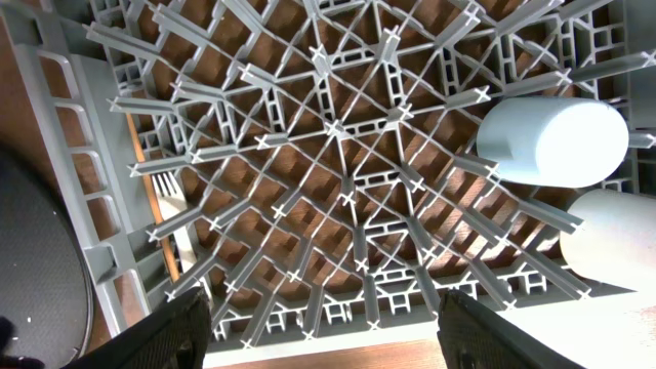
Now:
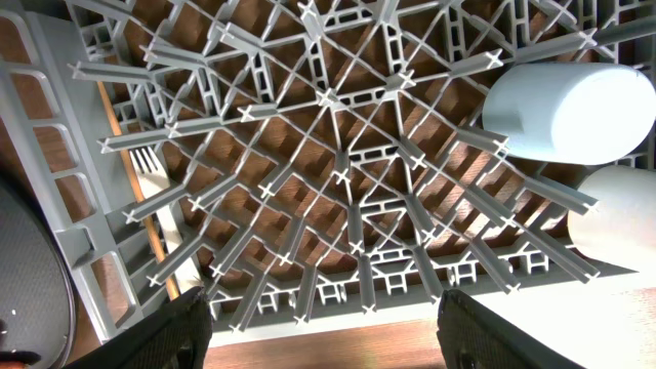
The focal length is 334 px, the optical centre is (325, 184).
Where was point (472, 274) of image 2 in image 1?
[472, 294]
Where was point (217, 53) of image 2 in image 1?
[235, 88]
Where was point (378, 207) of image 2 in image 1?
[382, 229]
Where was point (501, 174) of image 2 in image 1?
[497, 198]
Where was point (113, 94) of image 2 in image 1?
[138, 124]
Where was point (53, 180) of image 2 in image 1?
[85, 202]
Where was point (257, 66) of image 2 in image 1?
[271, 99]
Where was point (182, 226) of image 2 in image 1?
[197, 246]
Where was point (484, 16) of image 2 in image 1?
[474, 56]
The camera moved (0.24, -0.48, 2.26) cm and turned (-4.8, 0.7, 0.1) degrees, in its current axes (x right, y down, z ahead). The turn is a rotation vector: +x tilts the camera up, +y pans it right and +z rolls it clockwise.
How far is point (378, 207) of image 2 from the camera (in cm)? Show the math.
Same point in image 1: (382, 229)
Lens distortion: small
Without the rotation = (382, 229) rotated by (4.8, -0.7, -0.1) degrees = (377, 201)
Shift in y = 201 - 207 = -6 px, too small to triangulate
Depth ≈ 31.6 cm
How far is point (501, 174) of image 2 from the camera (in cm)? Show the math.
Same point in image 1: (497, 198)
Lens distortion: small
Without the rotation = (497, 198) rotated by (4.8, -0.7, -0.1) degrees = (492, 170)
Shift in x = 492 - 501 = -9 px, too small to triangulate
Depth ≈ 30.9 cm
